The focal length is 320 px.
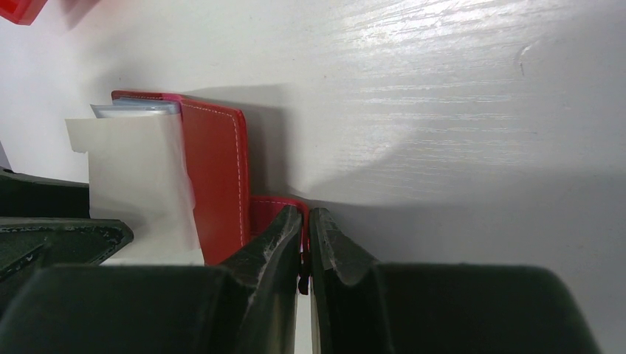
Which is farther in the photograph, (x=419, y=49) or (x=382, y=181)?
(x=382, y=181)

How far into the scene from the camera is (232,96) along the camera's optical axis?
0.531 feet

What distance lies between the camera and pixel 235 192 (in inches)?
5.90

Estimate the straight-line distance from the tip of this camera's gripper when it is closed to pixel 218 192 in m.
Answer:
0.05

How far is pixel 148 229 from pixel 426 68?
18.2 centimetres

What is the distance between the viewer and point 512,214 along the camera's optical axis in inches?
3.99

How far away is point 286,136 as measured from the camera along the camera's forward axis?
14.9 centimetres

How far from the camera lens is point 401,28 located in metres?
0.10

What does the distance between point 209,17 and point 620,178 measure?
16.9 cm

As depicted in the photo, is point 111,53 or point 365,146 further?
point 111,53

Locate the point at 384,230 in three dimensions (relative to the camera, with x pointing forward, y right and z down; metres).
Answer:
(0.132, 0.031, 0.023)

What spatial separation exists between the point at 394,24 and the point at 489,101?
1.55 inches

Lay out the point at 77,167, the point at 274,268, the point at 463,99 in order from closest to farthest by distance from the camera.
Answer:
the point at 274,268, the point at 463,99, the point at 77,167

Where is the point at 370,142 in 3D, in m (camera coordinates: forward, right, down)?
(0.124, 0.023, -0.013)

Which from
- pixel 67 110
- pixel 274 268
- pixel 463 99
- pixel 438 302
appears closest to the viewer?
pixel 438 302

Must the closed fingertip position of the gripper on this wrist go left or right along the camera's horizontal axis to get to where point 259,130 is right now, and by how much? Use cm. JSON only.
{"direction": "left", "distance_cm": 2.3}

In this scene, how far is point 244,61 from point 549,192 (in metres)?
0.13

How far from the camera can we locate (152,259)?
0.681ft

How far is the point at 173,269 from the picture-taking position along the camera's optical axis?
0.03 metres

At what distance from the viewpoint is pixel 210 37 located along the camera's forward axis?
0.16 meters

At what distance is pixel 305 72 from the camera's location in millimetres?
132

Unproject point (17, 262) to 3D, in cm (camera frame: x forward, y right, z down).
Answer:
(16.0, -14.9, 4.4)

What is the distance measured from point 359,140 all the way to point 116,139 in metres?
0.14

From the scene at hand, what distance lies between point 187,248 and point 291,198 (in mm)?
94

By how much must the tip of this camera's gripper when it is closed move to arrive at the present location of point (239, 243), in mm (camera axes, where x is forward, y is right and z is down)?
(8, -33, 15)

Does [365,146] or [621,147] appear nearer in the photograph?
[621,147]

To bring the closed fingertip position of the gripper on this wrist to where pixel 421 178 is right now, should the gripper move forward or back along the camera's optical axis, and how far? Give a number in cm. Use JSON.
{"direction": "back", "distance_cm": 3.4}
